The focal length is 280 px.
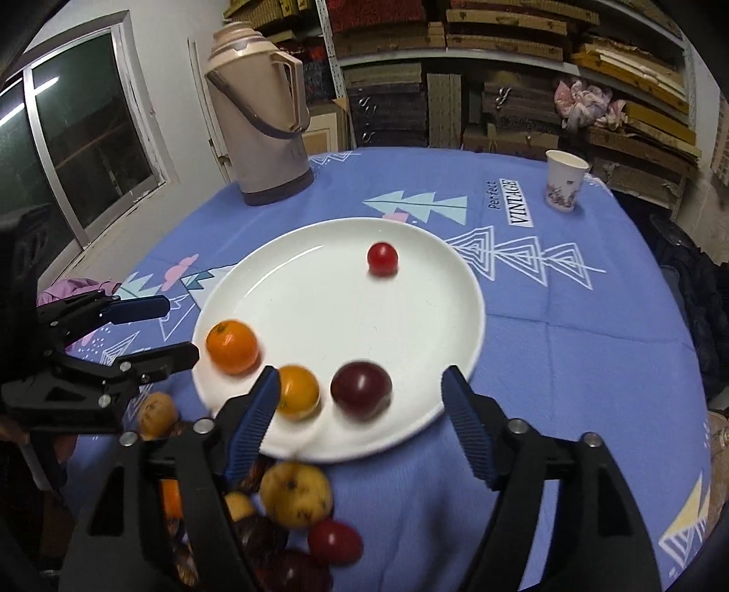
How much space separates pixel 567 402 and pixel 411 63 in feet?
4.565

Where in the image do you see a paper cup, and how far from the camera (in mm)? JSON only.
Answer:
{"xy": [565, 180], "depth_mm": 301}

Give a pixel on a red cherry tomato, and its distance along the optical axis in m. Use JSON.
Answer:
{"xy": [382, 258], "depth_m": 0.270}

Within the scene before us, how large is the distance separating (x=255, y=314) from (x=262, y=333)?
1.08 inches

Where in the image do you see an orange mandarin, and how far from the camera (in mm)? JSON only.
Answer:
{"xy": [232, 345], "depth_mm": 204}

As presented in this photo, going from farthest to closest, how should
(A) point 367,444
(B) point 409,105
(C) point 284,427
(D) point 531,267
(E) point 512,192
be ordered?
(B) point 409,105 > (E) point 512,192 > (D) point 531,267 > (C) point 284,427 > (A) point 367,444

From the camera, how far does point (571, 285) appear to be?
0.237m

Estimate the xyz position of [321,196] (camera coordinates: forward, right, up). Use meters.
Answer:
(0.467, -0.068, 0.182)

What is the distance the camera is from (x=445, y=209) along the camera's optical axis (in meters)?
0.375

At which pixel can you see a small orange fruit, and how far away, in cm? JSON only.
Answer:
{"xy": [299, 391], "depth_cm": 16.9}

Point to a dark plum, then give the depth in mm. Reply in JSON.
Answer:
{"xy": [361, 389], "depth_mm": 164}

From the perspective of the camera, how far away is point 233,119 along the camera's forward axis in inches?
14.93

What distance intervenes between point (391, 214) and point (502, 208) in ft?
0.551

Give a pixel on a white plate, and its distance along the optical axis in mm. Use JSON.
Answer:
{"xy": [318, 291], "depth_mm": 283}

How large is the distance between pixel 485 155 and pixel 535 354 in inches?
19.84

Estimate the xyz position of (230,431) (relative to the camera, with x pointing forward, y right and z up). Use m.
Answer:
(0.073, -0.040, -0.041)

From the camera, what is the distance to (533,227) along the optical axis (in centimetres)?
31.7

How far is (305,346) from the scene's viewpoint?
23.9cm

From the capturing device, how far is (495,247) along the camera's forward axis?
301mm

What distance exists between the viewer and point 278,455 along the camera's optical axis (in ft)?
0.479

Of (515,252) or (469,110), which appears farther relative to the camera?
(469,110)

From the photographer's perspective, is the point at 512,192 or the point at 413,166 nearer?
the point at 512,192

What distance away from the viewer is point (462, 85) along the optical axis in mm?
948
